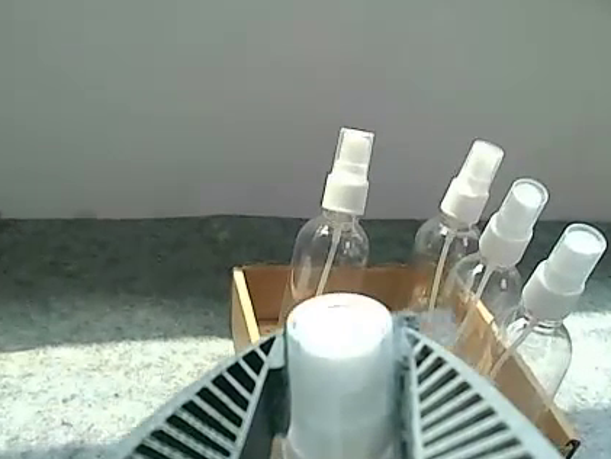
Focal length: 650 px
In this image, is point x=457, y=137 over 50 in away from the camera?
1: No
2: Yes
1
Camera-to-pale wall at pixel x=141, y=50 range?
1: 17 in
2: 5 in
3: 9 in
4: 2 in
1
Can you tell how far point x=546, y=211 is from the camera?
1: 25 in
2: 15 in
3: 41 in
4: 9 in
1
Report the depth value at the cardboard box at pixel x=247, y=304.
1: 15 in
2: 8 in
1
